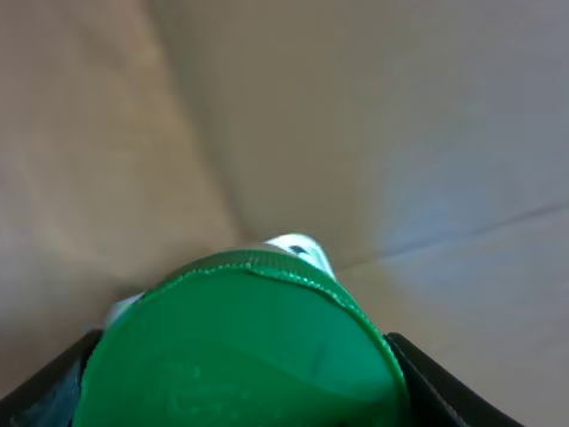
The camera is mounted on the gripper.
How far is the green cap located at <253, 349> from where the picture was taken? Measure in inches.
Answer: 3.2 in.
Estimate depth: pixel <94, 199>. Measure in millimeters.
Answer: 247 mm.
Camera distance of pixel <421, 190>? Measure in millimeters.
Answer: 279 mm.
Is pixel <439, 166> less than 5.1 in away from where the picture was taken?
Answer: No.
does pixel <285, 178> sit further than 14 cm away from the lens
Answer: Yes.
